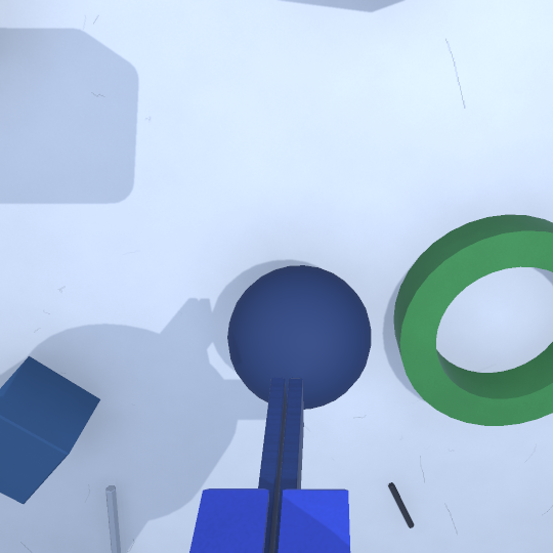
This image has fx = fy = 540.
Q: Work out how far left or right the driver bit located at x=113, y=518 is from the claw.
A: Left by 12.5 centimeters
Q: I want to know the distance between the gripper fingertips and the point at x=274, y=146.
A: Approx. 13.8 centimeters
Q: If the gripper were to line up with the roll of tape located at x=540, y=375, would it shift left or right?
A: Right
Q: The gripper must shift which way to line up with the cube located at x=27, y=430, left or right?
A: Left
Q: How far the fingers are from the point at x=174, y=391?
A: Approx. 17.5 centimeters
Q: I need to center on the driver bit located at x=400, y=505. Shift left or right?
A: Right
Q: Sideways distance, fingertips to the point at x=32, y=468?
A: Left by 13.6 centimeters
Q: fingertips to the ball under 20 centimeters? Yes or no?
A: Yes
